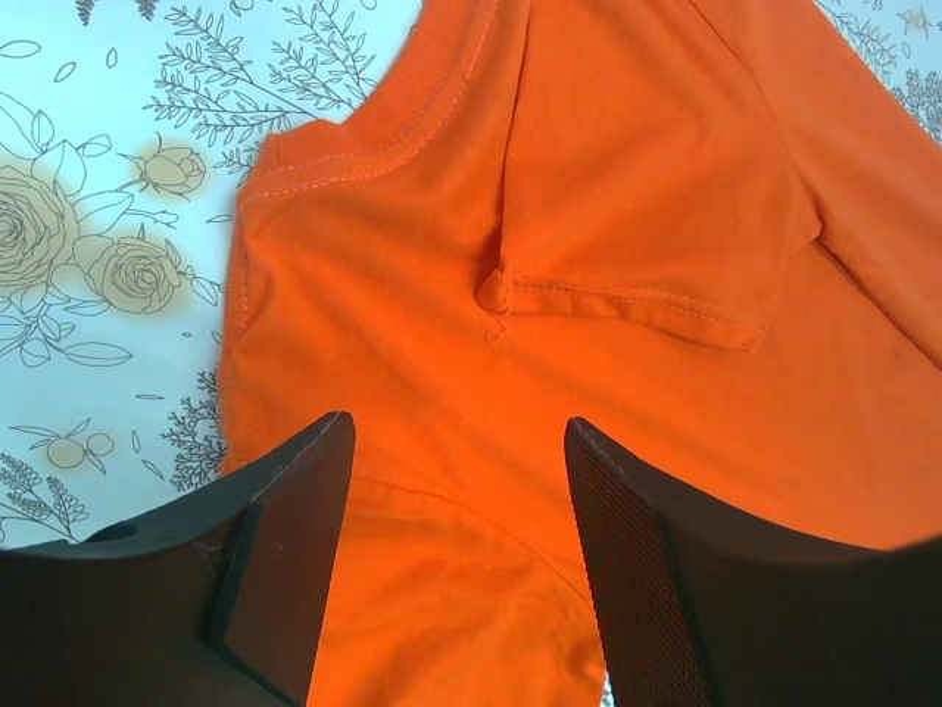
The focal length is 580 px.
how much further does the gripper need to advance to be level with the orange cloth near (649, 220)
It's 129 millimetres.
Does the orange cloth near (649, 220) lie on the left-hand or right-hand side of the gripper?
My answer: right.
